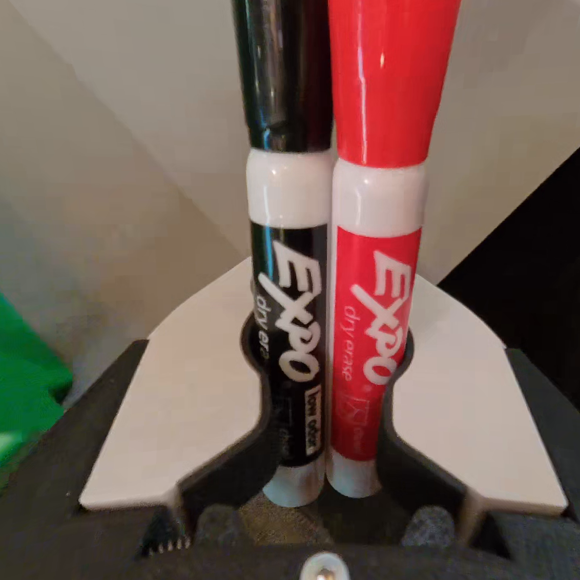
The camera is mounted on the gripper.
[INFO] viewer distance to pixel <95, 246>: 0.189 m
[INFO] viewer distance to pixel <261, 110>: 0.069 m
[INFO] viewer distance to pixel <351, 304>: 0.080 m
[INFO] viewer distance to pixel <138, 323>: 0.185 m
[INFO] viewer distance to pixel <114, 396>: 0.083 m
